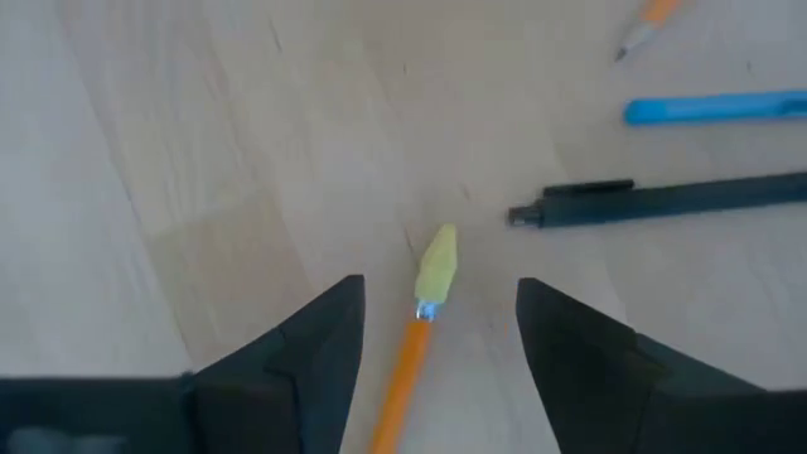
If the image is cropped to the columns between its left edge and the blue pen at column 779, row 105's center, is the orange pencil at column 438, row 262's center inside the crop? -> yes
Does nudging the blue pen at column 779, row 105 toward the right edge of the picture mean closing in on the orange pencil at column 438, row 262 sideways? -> no
